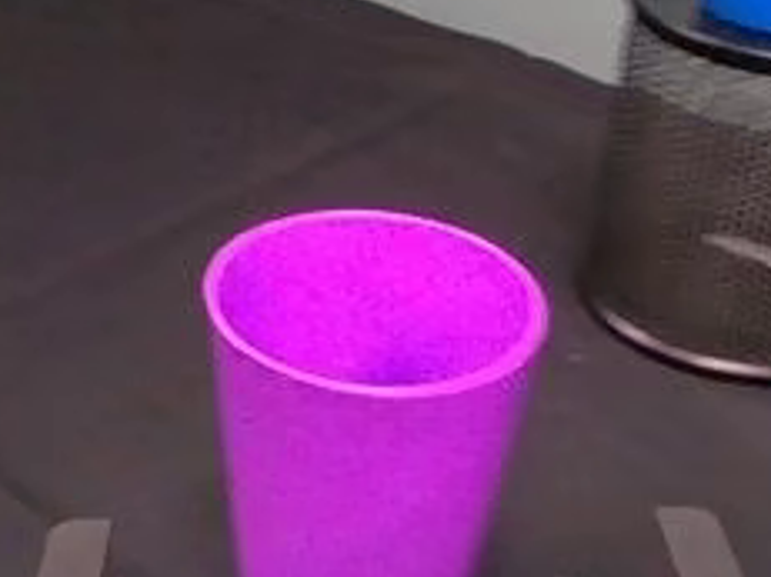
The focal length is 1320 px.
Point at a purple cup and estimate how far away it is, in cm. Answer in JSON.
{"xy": [378, 335], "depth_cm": 28.1}
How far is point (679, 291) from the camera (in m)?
0.366
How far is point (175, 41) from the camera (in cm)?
57.8
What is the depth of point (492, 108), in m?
0.525
